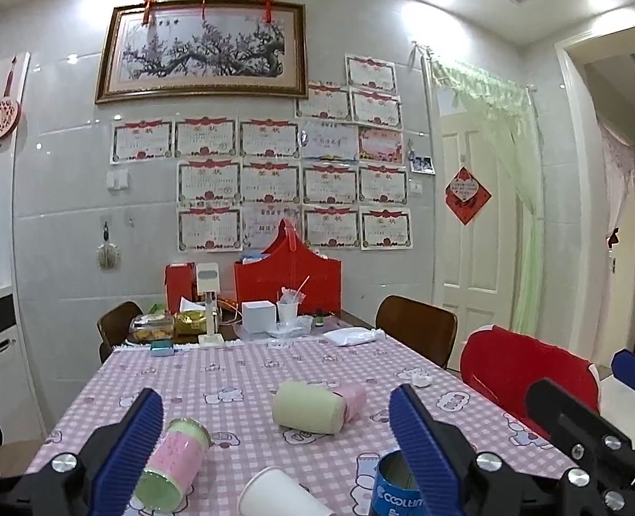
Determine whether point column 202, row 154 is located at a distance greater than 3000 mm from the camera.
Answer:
No.
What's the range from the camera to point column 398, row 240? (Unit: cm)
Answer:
~166.0 cm.
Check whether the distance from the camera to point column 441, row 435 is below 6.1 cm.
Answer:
No.
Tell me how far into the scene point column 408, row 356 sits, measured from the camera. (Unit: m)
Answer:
~0.861 m.
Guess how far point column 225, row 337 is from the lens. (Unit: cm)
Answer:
~99.8 cm.
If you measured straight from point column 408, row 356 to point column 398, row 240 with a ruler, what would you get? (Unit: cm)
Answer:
~88.1 cm.
